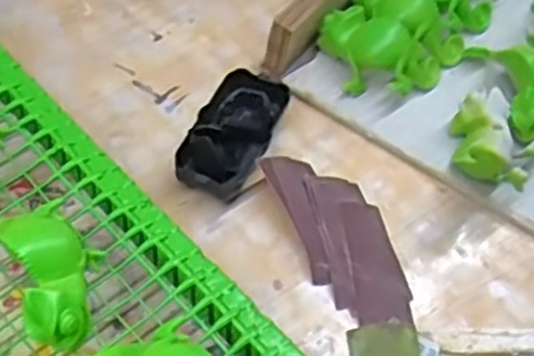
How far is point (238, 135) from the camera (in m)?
0.524
